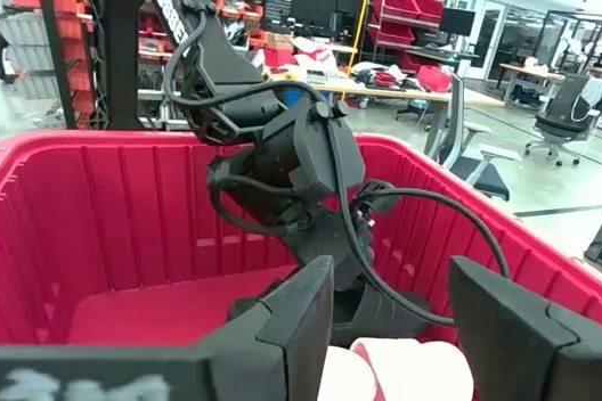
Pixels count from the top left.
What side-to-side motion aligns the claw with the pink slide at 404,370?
3.8 cm to the right, approximately.

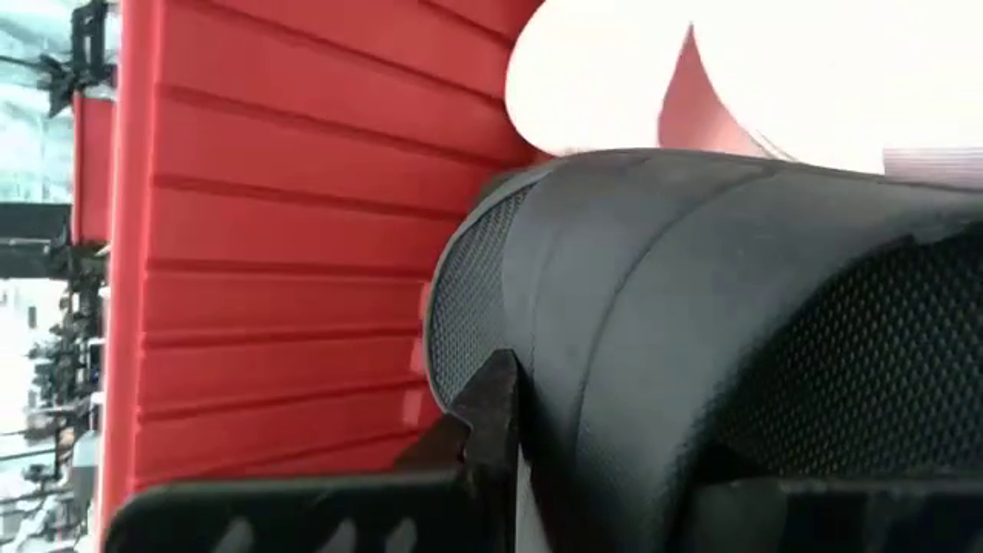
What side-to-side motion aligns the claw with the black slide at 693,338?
1.5 cm to the right, approximately.

